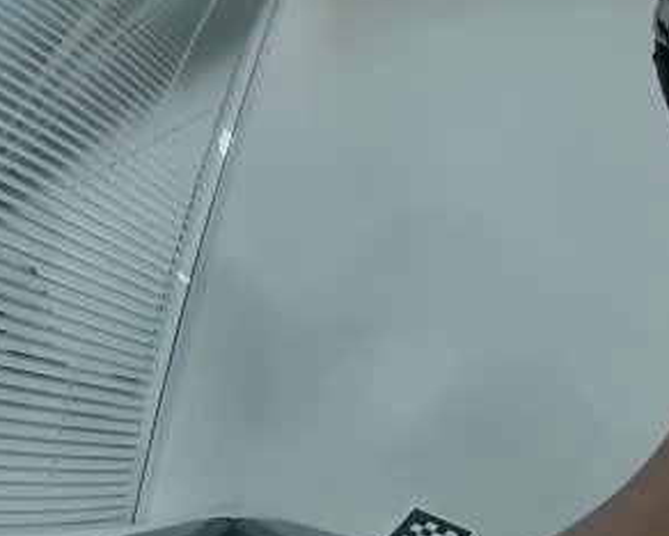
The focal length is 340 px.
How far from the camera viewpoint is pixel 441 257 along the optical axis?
70.3 cm

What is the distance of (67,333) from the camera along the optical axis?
0.40m

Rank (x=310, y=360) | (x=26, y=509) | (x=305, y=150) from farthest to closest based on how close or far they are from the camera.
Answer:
(x=305, y=150), (x=310, y=360), (x=26, y=509)

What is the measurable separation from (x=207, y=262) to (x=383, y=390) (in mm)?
429

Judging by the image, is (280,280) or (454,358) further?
(280,280)

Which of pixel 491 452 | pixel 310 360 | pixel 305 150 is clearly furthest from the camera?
pixel 305 150

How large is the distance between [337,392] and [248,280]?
0.31 metres

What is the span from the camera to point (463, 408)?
580 mm

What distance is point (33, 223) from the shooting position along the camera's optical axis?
0.37 m

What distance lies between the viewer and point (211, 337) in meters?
0.65

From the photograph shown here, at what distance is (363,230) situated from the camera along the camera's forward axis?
77.3 cm

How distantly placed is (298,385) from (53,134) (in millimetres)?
632

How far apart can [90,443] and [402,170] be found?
0.81m

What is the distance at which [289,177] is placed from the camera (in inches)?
34.21

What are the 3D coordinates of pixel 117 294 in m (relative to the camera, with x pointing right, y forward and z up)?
(-0.344, 0.484, -0.031)

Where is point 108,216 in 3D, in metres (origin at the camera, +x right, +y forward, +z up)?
(-0.351, 0.483, 0.098)

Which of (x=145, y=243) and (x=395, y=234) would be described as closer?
(x=145, y=243)

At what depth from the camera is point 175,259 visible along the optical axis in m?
0.61

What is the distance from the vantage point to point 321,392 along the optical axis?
66.3cm

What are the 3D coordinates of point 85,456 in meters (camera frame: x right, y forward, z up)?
(-0.372, 0.381, -0.280)

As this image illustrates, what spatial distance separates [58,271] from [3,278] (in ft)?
0.27

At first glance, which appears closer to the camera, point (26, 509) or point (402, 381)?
point (26, 509)

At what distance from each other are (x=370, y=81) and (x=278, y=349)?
0.72 metres
